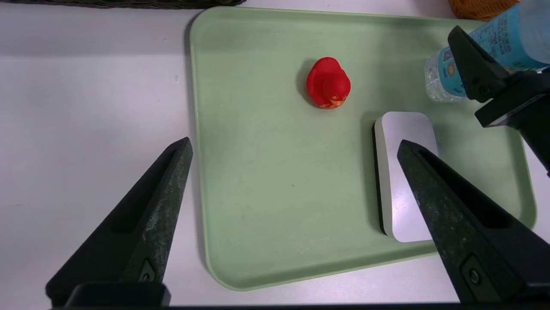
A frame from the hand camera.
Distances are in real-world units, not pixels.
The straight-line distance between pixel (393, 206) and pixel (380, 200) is 1 inch.
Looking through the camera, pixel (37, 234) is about 9 inches away.
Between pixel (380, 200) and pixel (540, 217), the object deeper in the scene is pixel (540, 217).
